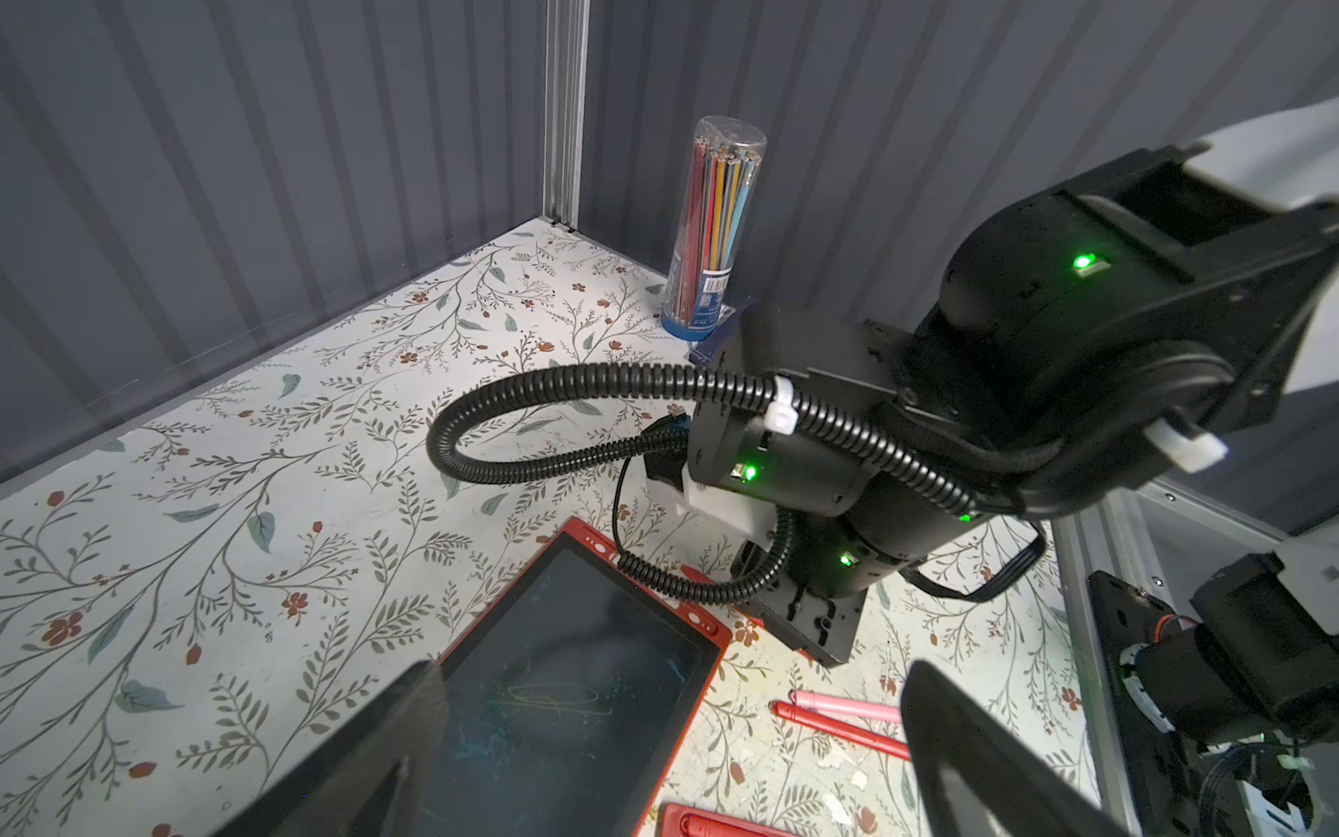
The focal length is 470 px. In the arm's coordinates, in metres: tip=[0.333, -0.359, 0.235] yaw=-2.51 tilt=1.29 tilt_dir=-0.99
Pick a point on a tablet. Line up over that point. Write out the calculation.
Tablet: at (579, 672)
Where the gripper would land: below the picture
Offset right in the picture ≈ -0.021 m
Offset up in the picture ≈ 0.077 m
Picture right, in the arm's axes = (cos(yaw), sin(yaw)) = (cos(-2.51), sin(-2.51)) = (-0.807, -0.590)
Picture up, in the arm's axes = (-sin(yaw), cos(yaw)) = (0.590, -0.807)
Move = offset right * picture right + offset up * picture up = -0.021 * (-0.807, -0.590) + 0.077 * (0.590, -0.807) = (0.062, -0.050) m
New position = tip + move = (0.333, -0.359) + (0.062, -0.050) = (0.395, -0.409) m
Distance to move = sqrt(0.062^2 + (-0.050)^2) = 0.080 m
Lined up before moving (within 0.02 m)? 0.080 >= 0.02, so no
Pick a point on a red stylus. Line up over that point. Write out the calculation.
Red stylus: at (788, 710)
Where the gripper would land: below the picture
Offset right in the picture ≈ 0.114 m
Offset up in the picture ≈ 0.065 m
Picture right, in the arm's axes = (cos(yaw), sin(yaw)) = (cos(-2.51), sin(-2.51)) = (-0.807, -0.590)
Picture up, in the arm's axes = (-sin(yaw), cos(yaw)) = (0.590, -0.807)
Move = offset right * picture right + offset up * picture up = 0.114 * (-0.807, -0.590) + 0.065 * (0.590, -0.807) = (-0.054, -0.120) m
New position = tip + move = (0.333, -0.359) + (-0.054, -0.120) = (0.279, -0.479) m
Distance to move = sqrt((-0.054)^2 + (-0.120)^2) = 0.132 m
Lined up before moving (within 0.02 m)? 0.132 >= 0.02, so no
